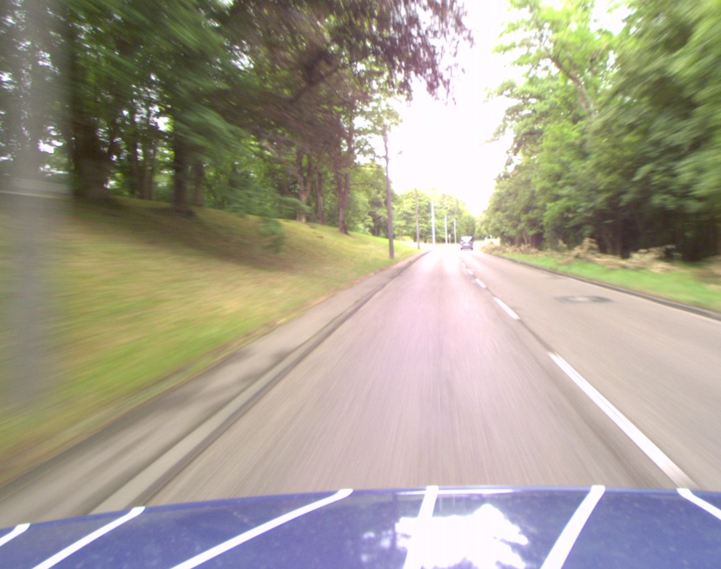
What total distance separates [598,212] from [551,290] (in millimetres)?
9528

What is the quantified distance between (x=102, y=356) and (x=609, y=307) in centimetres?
945

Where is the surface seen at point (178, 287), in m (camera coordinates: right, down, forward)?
(-3.62, 0.02, 10.85)

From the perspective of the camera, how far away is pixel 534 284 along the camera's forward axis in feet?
52.7

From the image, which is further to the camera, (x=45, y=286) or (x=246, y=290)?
(x=246, y=290)

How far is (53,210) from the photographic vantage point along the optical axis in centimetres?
1397

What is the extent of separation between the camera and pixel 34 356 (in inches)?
175

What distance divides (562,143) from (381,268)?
11.8 metres

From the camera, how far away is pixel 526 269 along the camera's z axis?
76.3ft

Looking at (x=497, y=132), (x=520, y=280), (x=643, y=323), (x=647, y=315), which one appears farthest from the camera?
(x=497, y=132)

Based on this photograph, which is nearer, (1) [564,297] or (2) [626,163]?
(1) [564,297]

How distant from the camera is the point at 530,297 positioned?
12.8 meters

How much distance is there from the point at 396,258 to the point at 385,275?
14070 millimetres

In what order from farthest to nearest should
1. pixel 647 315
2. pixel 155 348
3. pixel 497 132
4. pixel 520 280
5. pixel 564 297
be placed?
pixel 497 132 > pixel 520 280 > pixel 564 297 > pixel 647 315 > pixel 155 348

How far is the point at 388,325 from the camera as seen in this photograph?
963 cm

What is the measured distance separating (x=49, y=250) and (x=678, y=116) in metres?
17.0

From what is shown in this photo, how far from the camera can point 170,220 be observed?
1911cm

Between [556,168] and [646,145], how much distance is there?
1072 cm

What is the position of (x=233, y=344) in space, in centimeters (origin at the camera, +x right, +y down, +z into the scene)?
(-181, 87, 784)

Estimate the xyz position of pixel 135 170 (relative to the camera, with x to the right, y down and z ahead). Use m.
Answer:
(-14.98, -7.94, 35.78)

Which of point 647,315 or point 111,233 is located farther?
point 111,233

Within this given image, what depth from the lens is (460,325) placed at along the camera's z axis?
919 cm

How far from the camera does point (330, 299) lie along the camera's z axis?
13.4 m
